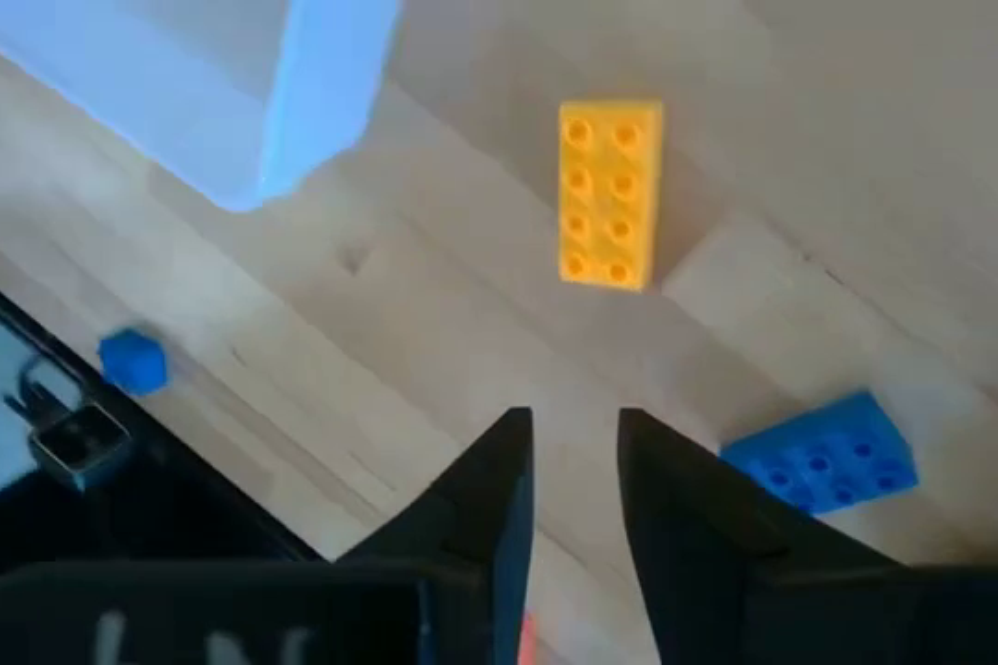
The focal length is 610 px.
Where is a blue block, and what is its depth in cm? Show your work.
Location: (823, 449)
Opposite edges: (800, 414), (837, 509)
Span in pixels = √((837 - 800)² + (509 - 414)²) = 102 px
Physical span ≈ 3.9 cm
Distance = focal length × physical span / span in pixels = 610 × 3.9 / 102 = 23.3 cm
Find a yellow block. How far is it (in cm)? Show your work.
Location: (612, 193)
Opposite edges: (610, 100), (610, 287)
Span in pixels = 287 - 100 = 187 px
Physical span ≈ 6.5 cm
Distance = focal length × physical span / span in pixels = 610 × 6.5 / 187 = 21.2 cm
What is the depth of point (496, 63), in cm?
22.7
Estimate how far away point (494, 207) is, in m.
0.255
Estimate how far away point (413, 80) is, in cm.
24.3
